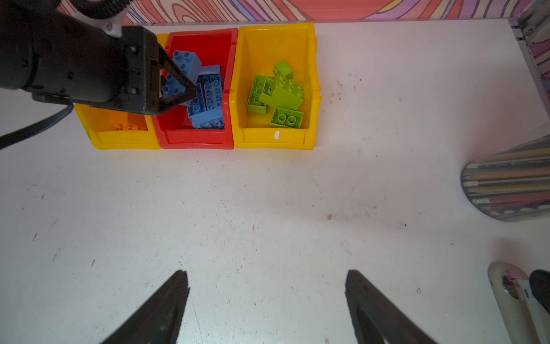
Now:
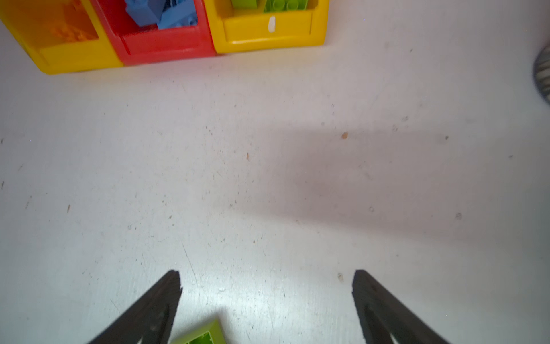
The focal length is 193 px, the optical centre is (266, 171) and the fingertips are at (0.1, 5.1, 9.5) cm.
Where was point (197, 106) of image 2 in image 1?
[215, 183]
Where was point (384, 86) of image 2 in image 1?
[358, 181]
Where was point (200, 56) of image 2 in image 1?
[222, 148]
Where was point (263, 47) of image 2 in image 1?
[269, 147]
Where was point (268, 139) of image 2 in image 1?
[270, 215]
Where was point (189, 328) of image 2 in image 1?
out of view
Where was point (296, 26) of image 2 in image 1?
[294, 138]
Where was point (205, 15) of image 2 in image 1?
[230, 125]
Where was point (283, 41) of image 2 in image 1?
[284, 145]
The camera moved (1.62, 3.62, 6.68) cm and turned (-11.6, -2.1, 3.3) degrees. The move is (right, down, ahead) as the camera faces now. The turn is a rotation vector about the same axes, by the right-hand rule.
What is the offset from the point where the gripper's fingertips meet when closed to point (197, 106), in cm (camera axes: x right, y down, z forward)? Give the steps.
Match in image 1: (215, 183)
Lens distortion: small, but non-square pixels can throw off triangulation
Depth: about 24.9 cm
Right of the camera: about -8.9 cm
Down from the camera: about -7.8 cm
From the fingertips = (right, down, depth) - fingertips = (-8.9, -7.8, 24.9) - (0.1, 5.1, 9.5) = (-9.0, -12.9, 15.4) cm
Between the fingers? no
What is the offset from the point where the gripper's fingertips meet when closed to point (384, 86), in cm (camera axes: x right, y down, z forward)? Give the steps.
Match in image 1: (358, 181)
Lens distortion: small, but non-square pixels can throw off triangulation
Depth: about 22.1 cm
Right of the camera: about 13.6 cm
Down from the camera: about -9.2 cm
From the fingertips = (right, down, depth) - fingertips = (13.6, -9.2, 22.1) - (0.1, 5.1, 9.5) = (13.5, -14.3, 12.6) cm
Between the fingers? no
